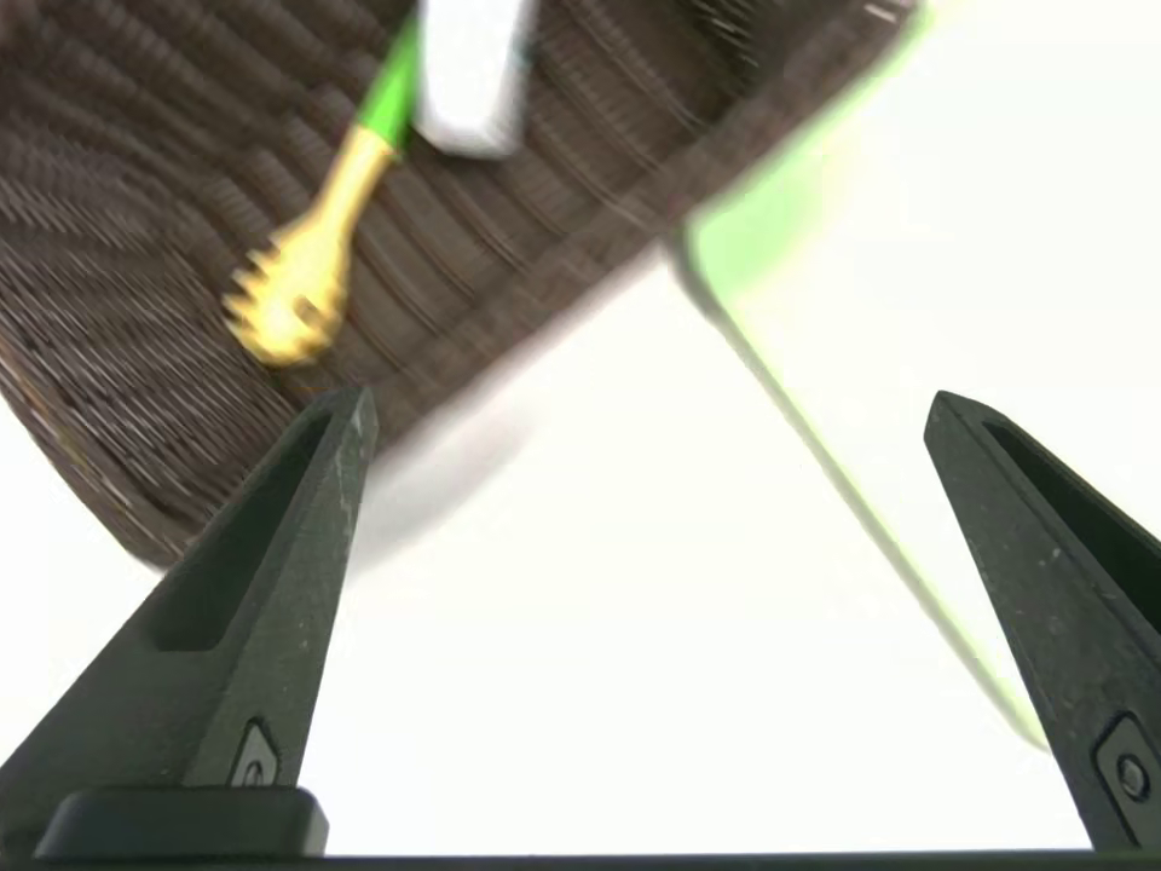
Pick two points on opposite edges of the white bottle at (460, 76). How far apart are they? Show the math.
Physical size ≈ 3.8 cm
Edge pixels: (419, 75), (524, 80)
Size in pixels = √((524 - 419)² + (80 - 75)²) = 105 px
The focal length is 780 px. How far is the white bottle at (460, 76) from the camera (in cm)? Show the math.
Depth = focal length · physical size / size in pixels = 780 · 3.8 / 105 = 28.2 cm
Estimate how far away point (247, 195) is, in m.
0.342
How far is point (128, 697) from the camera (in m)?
0.068
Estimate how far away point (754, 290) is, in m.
0.308
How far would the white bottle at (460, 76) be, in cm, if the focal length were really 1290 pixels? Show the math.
Depth = focal length · physical size / size in pixels = 1290 · 3.8 / 105 = 46.7 cm
